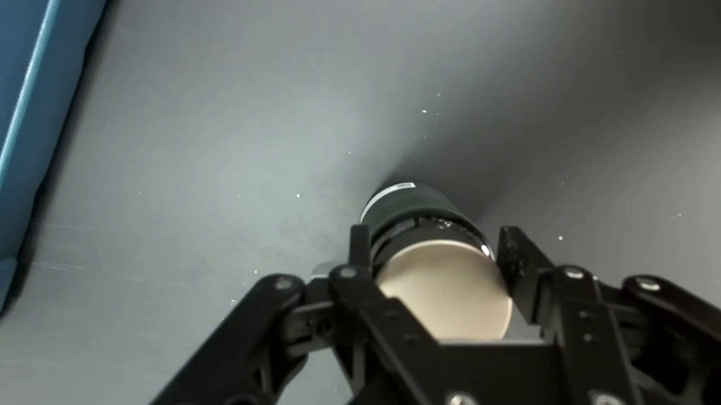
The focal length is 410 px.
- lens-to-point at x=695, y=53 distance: 24 cm
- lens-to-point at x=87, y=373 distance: 30 cm
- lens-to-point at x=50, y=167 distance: 27 cm
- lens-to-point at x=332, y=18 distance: 24 cm
